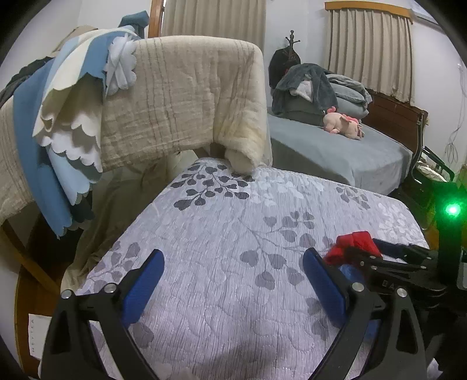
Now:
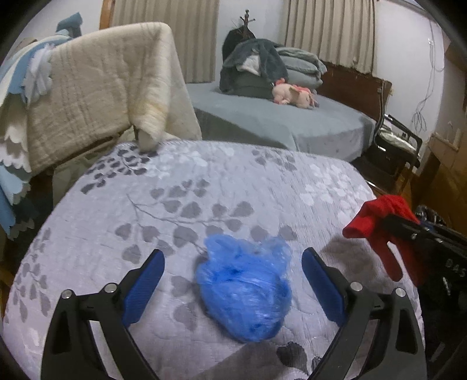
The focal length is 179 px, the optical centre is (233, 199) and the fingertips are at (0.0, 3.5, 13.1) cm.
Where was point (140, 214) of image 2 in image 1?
[261, 241]
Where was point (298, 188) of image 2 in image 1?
[375, 225]
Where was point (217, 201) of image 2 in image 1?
[324, 234]
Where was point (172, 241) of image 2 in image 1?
[299, 269]
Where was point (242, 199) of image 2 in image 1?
[340, 233]
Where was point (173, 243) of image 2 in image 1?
[300, 270]
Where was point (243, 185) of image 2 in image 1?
[338, 220]
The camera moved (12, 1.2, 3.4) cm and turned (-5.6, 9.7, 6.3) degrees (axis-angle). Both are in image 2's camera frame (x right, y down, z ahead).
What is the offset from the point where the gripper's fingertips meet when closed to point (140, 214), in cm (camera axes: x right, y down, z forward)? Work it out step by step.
Match in image 1: (261, 241)
Lens distortion: too large to triangulate
Depth by eye ≈ 20.5 cm
Right of the camera ≈ -11.8 cm
Down from the camera ≈ 1.9 cm
From the fingertips = (right, down, depth) - fingertips = (-11.8, 1.9, 20.5) - (0.0, 3.5, 13.1) = (-11.8, -1.6, 7.4) cm
Between the fingers? no
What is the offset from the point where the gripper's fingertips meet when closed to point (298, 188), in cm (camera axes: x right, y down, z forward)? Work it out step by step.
Match in image 1: (375, 225)
Lens distortion: too large to triangulate
Depth by eye ≈ 26.7 cm
Right of the camera ≈ 10.2 cm
Down from the camera ≈ -1.7 cm
From the fingertips = (right, down, depth) - fingertips = (10.2, -1.7, 26.7) - (0.0, 3.5, 13.1) = (10.2, -5.2, 13.6) cm
Between the fingers? no
